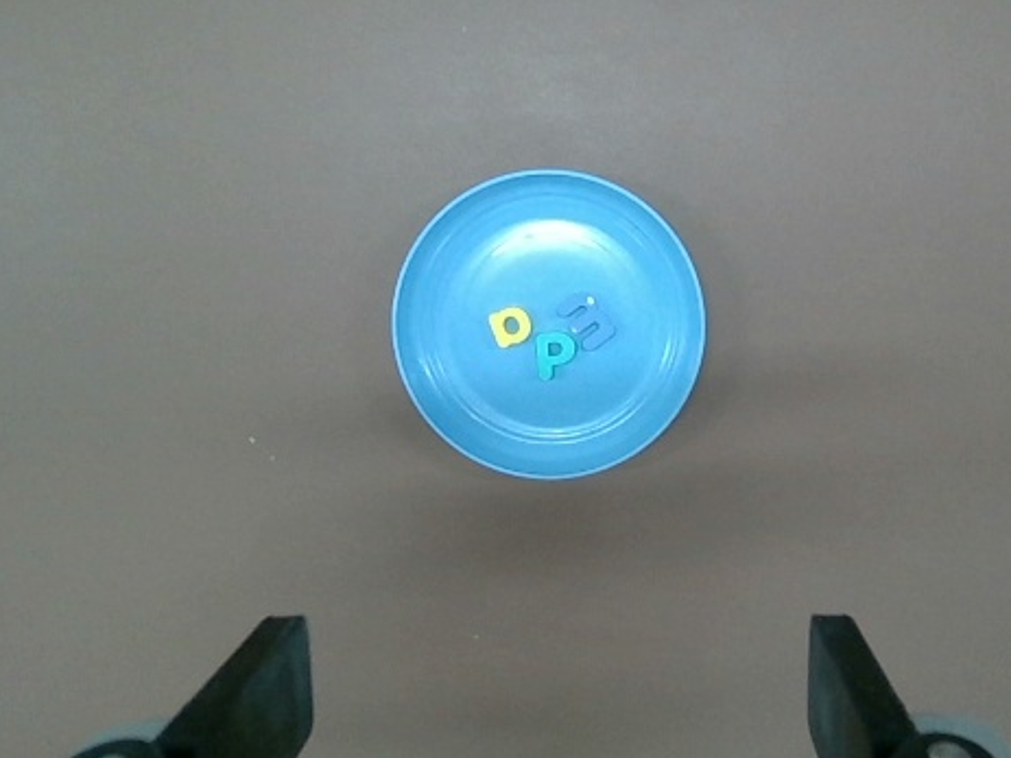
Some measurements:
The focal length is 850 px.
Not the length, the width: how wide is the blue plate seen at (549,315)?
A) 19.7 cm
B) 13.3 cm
A)
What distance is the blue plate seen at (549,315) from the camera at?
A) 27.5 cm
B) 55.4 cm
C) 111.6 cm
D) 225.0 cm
B)
